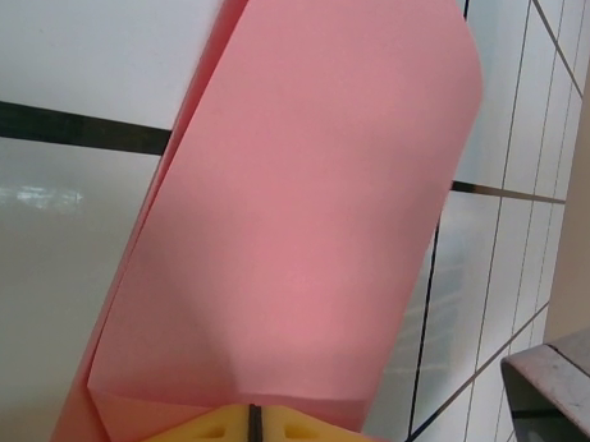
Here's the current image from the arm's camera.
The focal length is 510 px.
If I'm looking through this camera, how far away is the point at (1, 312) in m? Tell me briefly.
0.057 meters.
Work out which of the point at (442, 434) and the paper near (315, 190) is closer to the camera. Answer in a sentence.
I'd say the paper near (315, 190).
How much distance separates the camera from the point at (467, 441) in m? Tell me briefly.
Somewhere near 0.290 meters.
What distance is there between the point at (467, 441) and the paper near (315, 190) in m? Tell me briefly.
Straight line: 0.240 meters.
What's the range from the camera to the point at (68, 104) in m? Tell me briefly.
Roughly 0.062 meters.
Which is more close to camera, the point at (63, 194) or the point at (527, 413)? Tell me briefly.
The point at (63, 194), I think.
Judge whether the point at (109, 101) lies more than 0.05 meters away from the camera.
Yes
